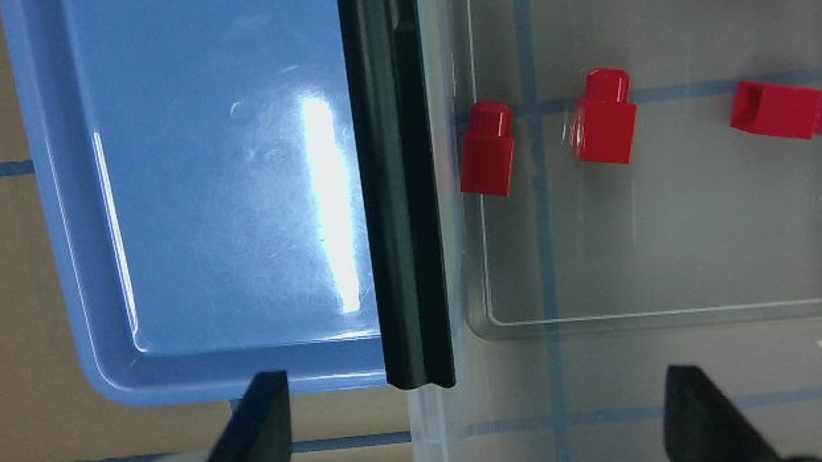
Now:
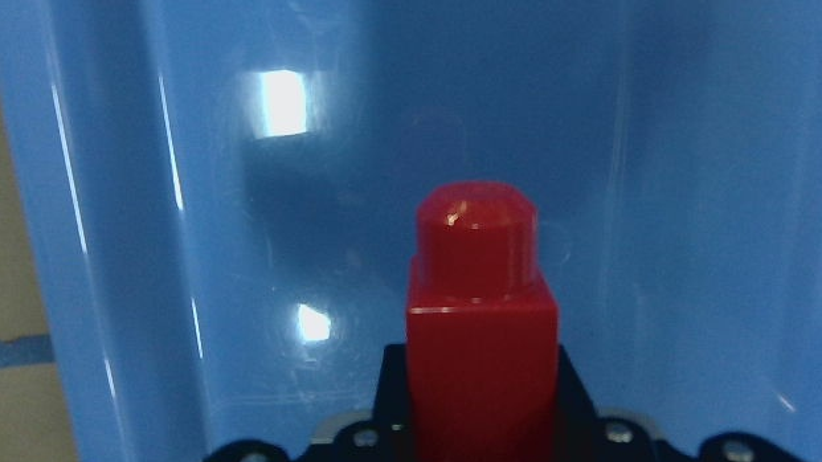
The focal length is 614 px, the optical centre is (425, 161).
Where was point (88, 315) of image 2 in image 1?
[42, 136]
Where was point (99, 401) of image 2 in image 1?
[47, 173]
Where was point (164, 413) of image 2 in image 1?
[79, 188]
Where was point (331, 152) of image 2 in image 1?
[146, 75]
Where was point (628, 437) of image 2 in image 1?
on the gripper
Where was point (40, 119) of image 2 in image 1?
[22, 57]
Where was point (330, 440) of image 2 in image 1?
on the gripper
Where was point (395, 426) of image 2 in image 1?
on the gripper
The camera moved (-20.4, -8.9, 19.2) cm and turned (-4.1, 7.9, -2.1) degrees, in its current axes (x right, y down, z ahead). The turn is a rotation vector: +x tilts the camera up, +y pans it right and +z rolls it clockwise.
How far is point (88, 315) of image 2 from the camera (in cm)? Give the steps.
Same point in image 1: (42, 136)
Lens distortion: small
Corrected for the turn = (42, 136) rotated by (4.1, -7.9, 2.1) degrees = (-89, 69)
Disparity in y = 69 - 315 = -246 px
Pixels from centre = 69 - 161 = -92 px
Depth = (focal length × move down - pixels from centre × move ahead) / disparity = (614 × (-8.9) - (-92) × 19.2) / (-246) = (-5464.6 - (-1766.4)) / (-246) = -3698.2 / (-246) = 15.0 cm
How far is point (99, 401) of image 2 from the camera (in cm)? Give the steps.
Same point in image 1: (47, 173)
Lens distortion: small
Corrected for the turn = (47, 173) rotated by (4.1, -7.9, 2.1) degrees = (-82, 111)
Disparity in y = 111 - 401 = -290 px
Pixels from centre = 111 - 161 = -50 px
Depth = (focal length × move down - pixels from centre × move ahead) / disparity = (614 × (-8.9) - (-50) × 19.2) / (-290) = (-5464.6 - (-960)) / (-290) = -4504.6 / (-290) = 15.5 cm
